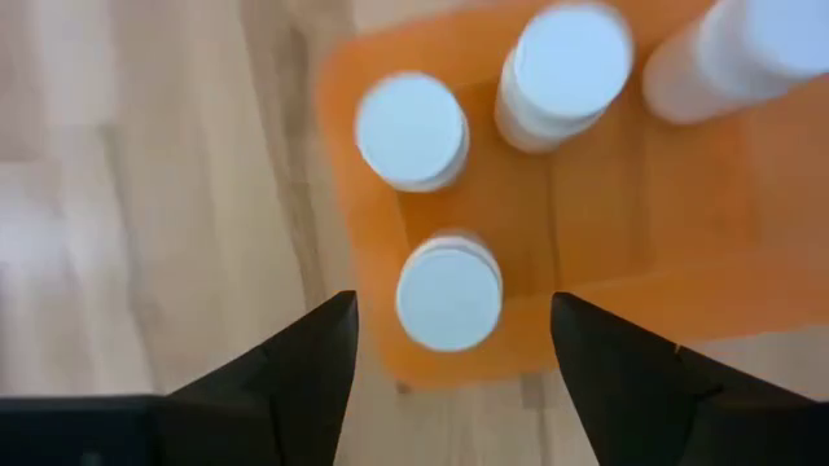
Operator: In the gripper's frame of reference, is the white cap seen at (409, 130) up or down from the jaws' axis, and how much, in centimetres?
Robot: up by 4.1cm
Operator: How far am I from the bottle seen at (450, 286), measured at the fingertips, in centimetres?
Robot: approx. 3.3cm
Operator: Ignoring left-right and up-down, how far ahead of the fingers along the approach axis is the orange basket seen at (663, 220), in centimetres?
Robot: approx. 9.5cm
Operator: what depth is the white cap seen at (409, 130) at
Give it in centimetres.
Robot: approx. 13.9cm
Operator: Tell me the sideways distance I'd have to cover to line up with the white cap seen at (409, 130). Give it in centimetres.
Robot: left by 1.3cm
